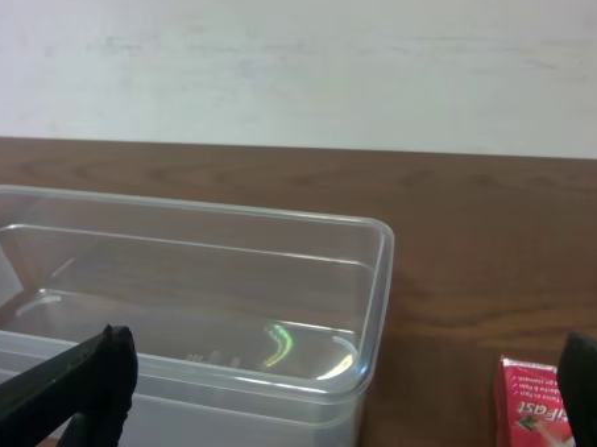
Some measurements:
Horizontally, the red box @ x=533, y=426 is offset from the gripper to the right.
Right now, the container @ x=243, y=288 is 9.7 inches from the gripper tips.
